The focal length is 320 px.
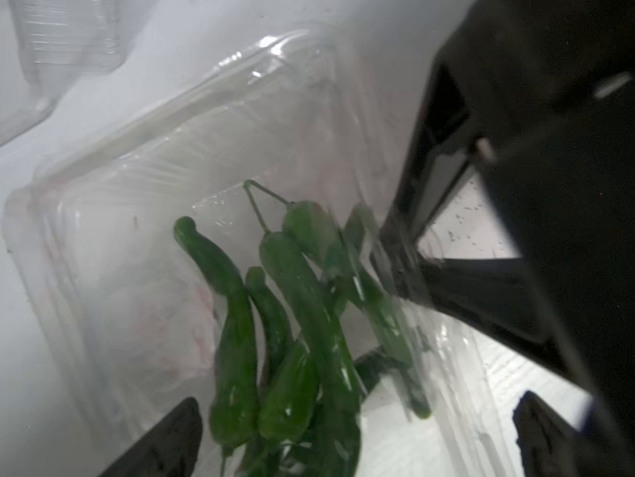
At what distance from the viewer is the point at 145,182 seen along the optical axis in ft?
0.810

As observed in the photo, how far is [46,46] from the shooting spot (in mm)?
289

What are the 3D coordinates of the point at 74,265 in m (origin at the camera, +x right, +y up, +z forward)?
(-0.177, -0.018, 0.255)

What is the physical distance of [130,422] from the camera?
8.96 inches

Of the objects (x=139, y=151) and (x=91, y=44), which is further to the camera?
(x=91, y=44)

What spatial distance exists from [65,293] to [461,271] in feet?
0.920

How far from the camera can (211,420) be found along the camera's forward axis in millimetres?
130

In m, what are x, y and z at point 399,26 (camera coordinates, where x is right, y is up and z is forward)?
(0.056, 0.135, 0.209)

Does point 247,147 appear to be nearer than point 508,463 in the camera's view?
No

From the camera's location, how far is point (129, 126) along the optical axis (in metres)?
0.257

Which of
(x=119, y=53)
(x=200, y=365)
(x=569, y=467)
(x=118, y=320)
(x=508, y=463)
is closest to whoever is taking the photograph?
(x=569, y=467)

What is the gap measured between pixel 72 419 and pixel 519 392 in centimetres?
29.2

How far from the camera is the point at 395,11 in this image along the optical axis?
0.211m

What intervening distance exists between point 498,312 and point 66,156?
1.046 ft

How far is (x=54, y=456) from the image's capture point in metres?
0.240

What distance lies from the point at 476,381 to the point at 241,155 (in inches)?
7.94

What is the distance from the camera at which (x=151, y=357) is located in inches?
9.02

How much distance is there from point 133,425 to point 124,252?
0.109 meters

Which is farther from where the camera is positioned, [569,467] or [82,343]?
[82,343]

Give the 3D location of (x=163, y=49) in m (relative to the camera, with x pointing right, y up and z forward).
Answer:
(-0.118, 0.137, 0.257)

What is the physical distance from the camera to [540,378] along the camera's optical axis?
0.165 meters

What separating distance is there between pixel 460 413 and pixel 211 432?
0.132 meters

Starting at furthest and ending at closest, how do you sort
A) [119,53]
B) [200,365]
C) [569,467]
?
[119,53] > [200,365] > [569,467]
